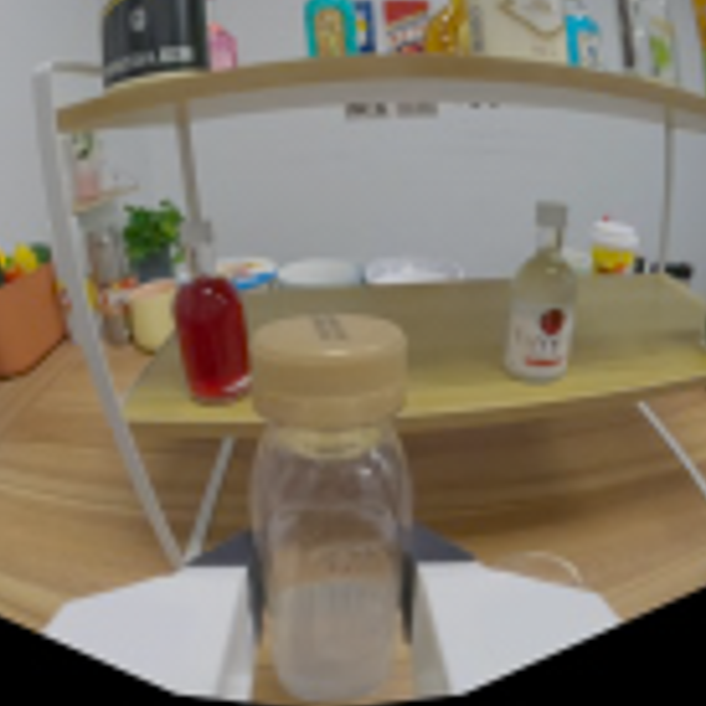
For this image, determine the depth of the spot at column 672, row 456. In millimeters, please.

377 millimetres

Report the depth value at the spot at column 213, row 126. In millimeters, please.

1758 millimetres

Pick the farther one: the spot at column 301, row 198 or the spot at column 651, row 59.

the spot at column 301, row 198

camera to the spot at column 672, row 100 distance pls
In millimeters, please.

151 millimetres

